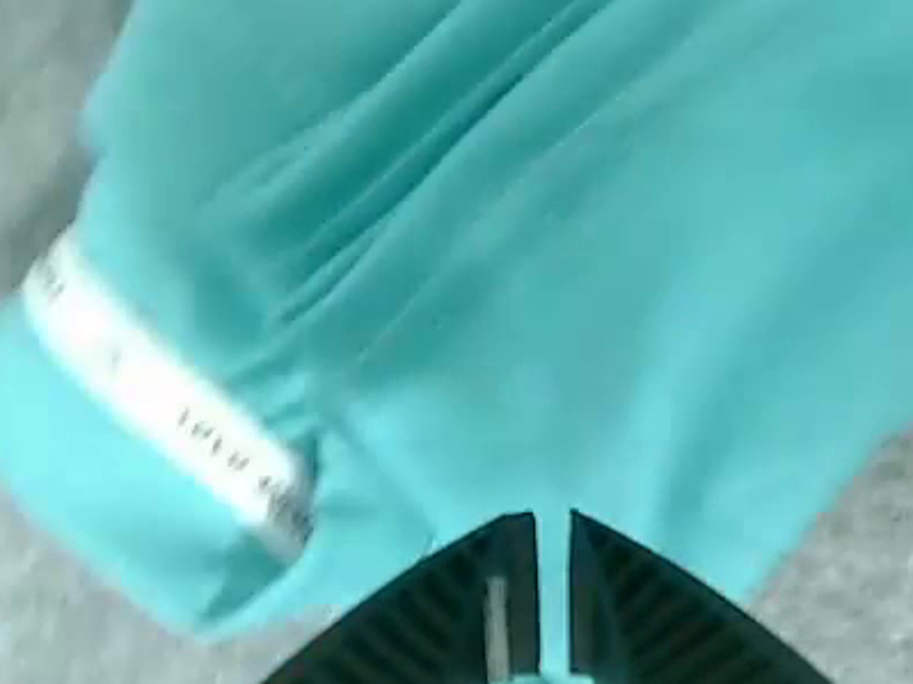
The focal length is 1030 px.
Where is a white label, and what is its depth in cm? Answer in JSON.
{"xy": [165, 401], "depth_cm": 13.3}
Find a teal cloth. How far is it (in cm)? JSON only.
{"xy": [735, 161], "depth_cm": 13.7}
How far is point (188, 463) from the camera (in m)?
0.137
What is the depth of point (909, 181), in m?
0.145
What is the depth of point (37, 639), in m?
0.184
